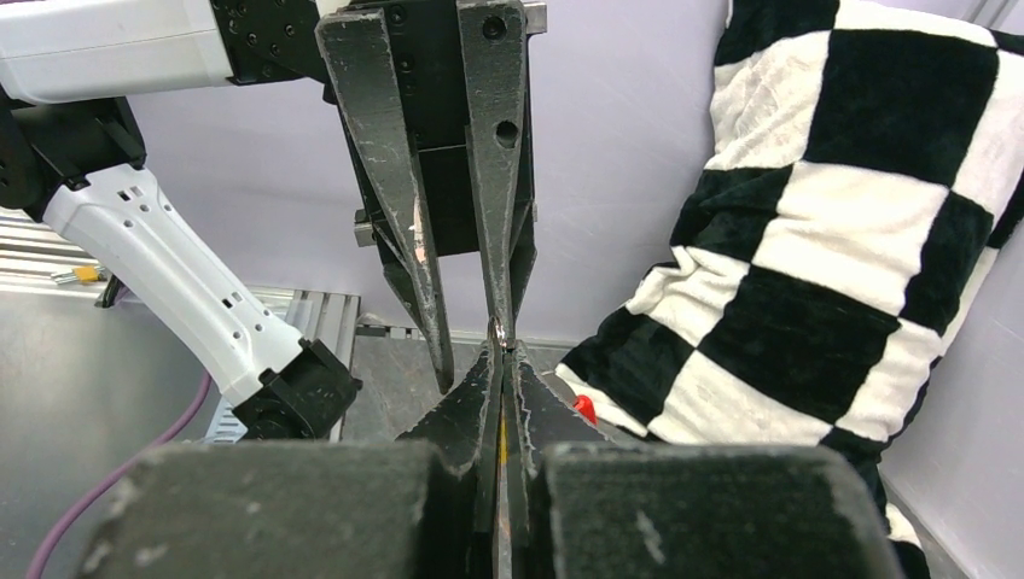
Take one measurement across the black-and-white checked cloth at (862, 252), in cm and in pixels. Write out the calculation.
Real size ≈ 35.2 cm
Opposite edges: (702, 176), (969, 303)
Size in pixels = √((969 − 702)² + (303 − 176)²) = 296 px
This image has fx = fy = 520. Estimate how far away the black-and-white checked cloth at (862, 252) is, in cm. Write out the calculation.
Distance = focal length × real size ÷ size in pixels = 520 × 35.2 ÷ 296 = 61.8 cm
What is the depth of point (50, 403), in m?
0.51
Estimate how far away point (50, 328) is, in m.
0.58
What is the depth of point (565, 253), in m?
0.78
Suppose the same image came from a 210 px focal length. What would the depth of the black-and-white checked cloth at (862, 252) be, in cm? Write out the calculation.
Distance = focal length × real size ÷ size in pixels = 210 × 35.2 ÷ 296 = 25.0 cm
